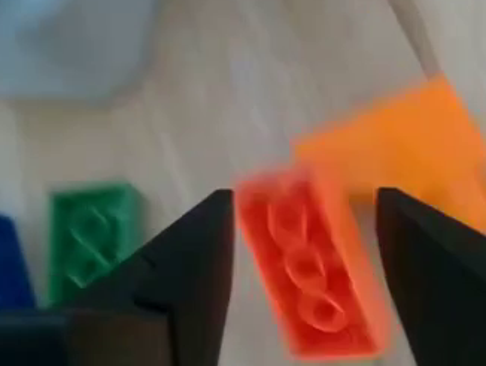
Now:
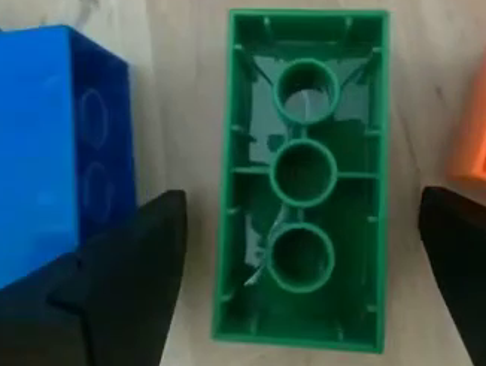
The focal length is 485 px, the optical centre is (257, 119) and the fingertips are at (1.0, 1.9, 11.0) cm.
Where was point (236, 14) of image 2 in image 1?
[56, 195]
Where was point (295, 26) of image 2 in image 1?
[86, 198]
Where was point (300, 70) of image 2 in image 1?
[89, 219]
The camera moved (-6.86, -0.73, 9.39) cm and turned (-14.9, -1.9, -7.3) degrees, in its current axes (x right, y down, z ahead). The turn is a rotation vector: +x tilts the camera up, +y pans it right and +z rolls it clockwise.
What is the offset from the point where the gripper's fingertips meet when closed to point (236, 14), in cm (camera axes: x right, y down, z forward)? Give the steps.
In image 1: (56, 195)
Lens distortion: small
Corrected for the turn = (56, 195) rotated by (14.9, 1.9, 7.3) degrees = (75, 43)
Parallax in x = 75 - 236 = -161 px
Pixels from centre = 75 - 257 = -182 px
Depth = (focal length * move right - pixels from centre * move ahead) / parallax = (485 * (-6.86) - (-182) * 9.39) / (-161) = (-3327.1 - (-1708.98)) / (-161) = -1618.12 / (-161) = 10.1 cm
Right of the camera = (x - centre x) * depth / focal length = (236 - 257) * 10.1 / 485 = -0.4 cm
Down from the camera = (y - centre y) * depth / focal length = (14 - 119) * 10.1 / 485 = -2.2 cm
Offset = (right, down, depth) - fingertips = (-0.4, -2.2, 10.1) - (1.0, 1.9, 11.0) = (-1.4, -4.1, -0.9) cm
Between the fingers? no
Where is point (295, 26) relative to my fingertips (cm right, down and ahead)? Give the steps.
In image 1: (86, 198)
Lens distortion: small
Corrected for the turn = (86, 198) rotated by (14.9, 1.9, 7.3) degrees = (104, 50)
Parallax in x = 104 - 295 = -191 px
Pixels from centre = 104 - 257 = -153 px
Depth = (focal length * move right - pixels from centre * move ahead) / parallax = (485 * (-6.86) - (-153) * 9.39) / (-191) = (-3327.1 - (-1436.67)) / (-191) = -1890.43 / (-191) = 9.9 cm
Right of the camera = (x - centre x) * depth / focal length = (295 - 257) * 9.9 / 485 = 0.8 cm
Down from the camera = (y - centre y) * depth / focal length = (26 - 119) * 9.9 / 485 = -1.9 cm
Offset = (right, down, depth) - fingertips = (0.8, -1.9, 9.9) - (1.0, 1.9, 11.0) = (-0.2, -3.8, -1.1) cm
Between the fingers? no
